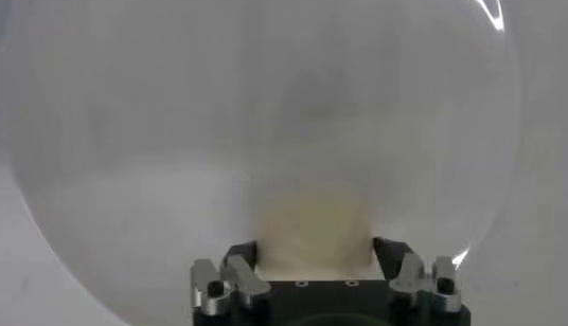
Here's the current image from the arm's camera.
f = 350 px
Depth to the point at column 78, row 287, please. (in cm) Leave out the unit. 22.0
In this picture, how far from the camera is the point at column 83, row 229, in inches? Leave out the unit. 8.4
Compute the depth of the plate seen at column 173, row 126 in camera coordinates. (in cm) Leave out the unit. 21.7
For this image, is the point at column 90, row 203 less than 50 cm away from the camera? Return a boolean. true
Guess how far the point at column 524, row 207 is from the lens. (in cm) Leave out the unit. 28.2
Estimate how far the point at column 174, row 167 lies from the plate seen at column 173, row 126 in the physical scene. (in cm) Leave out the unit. 2.5
